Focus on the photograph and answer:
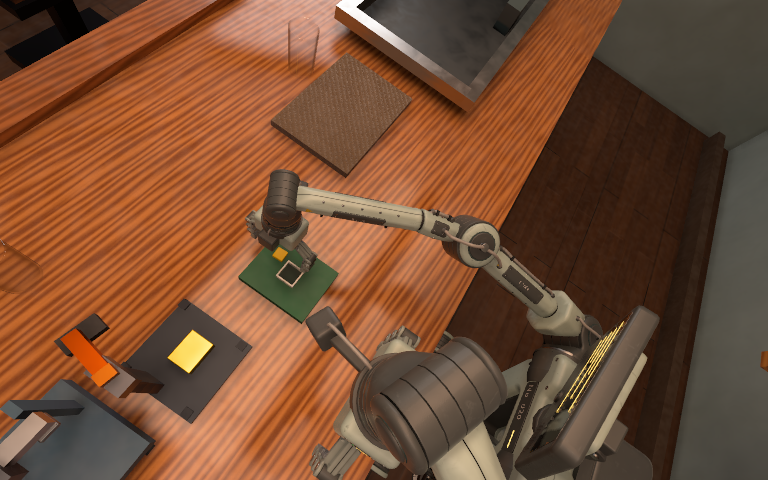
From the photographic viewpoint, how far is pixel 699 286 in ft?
7.98

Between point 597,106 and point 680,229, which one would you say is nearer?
point 680,229

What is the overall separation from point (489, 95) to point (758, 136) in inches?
118.87

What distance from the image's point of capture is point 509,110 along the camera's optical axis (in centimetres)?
119.7

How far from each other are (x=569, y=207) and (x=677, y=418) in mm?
1275

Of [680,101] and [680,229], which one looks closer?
[680,229]

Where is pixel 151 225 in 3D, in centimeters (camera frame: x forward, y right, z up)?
(78.9, -48.1, 3.0)

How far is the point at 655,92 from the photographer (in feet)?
9.98

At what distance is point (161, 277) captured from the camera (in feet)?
2.48

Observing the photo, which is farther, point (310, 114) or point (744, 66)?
point (744, 66)

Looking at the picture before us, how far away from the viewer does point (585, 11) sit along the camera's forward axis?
1.53 m

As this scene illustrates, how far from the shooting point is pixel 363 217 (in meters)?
0.61

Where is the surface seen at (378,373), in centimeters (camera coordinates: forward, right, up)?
(25.5, -0.4, -8.9)

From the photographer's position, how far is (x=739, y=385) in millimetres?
1877

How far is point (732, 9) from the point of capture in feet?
8.06

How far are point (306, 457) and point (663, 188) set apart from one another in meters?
3.01

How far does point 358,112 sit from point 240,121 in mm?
299

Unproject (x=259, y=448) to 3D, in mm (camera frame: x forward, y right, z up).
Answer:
(692, -226, -378)

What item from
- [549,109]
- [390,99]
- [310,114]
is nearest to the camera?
[310,114]

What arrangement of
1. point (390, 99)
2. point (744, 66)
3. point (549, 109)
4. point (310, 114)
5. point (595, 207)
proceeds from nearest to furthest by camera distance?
point (310, 114) < point (390, 99) < point (549, 109) < point (595, 207) < point (744, 66)

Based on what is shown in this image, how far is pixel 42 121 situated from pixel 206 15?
1.572ft

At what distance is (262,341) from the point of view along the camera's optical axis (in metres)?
0.76

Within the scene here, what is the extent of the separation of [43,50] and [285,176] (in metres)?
2.01
